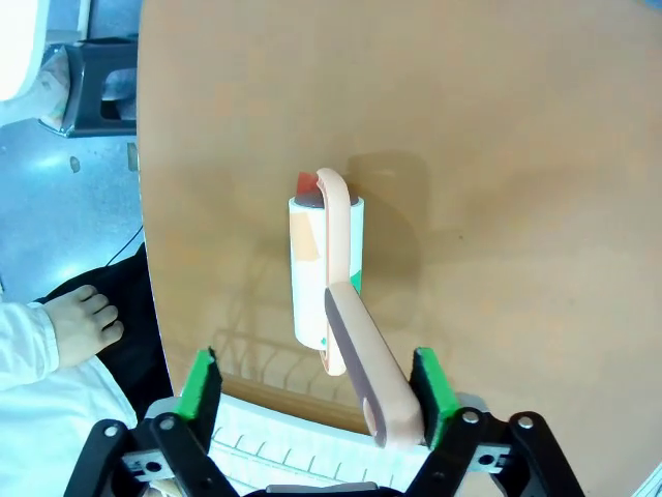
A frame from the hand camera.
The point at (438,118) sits 8.4 inches from the camera.
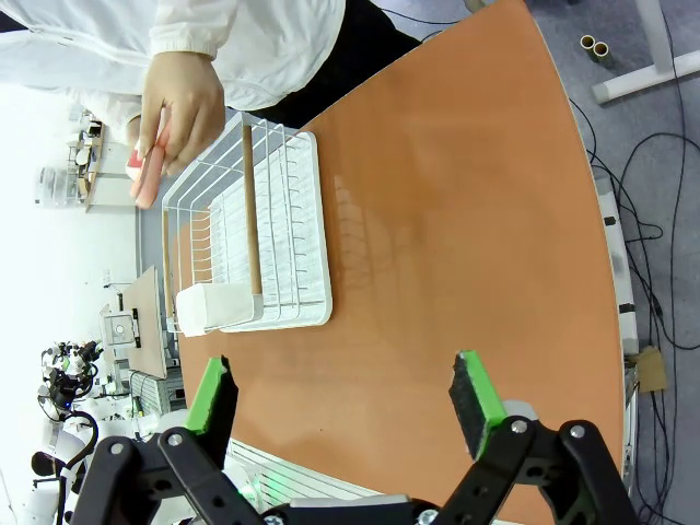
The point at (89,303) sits 156.5 inches from the camera.
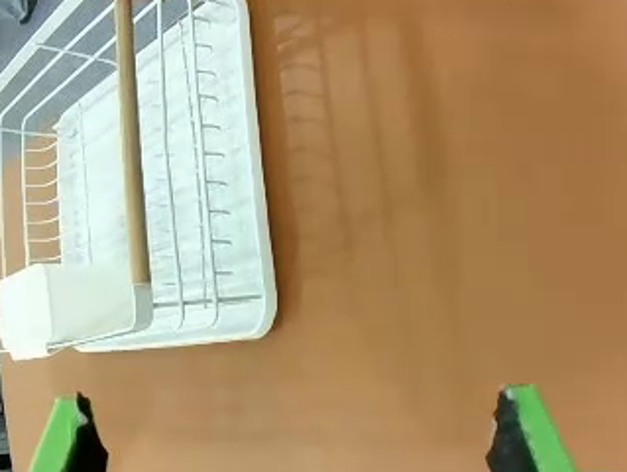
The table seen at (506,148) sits 17.1 inches from the camera.
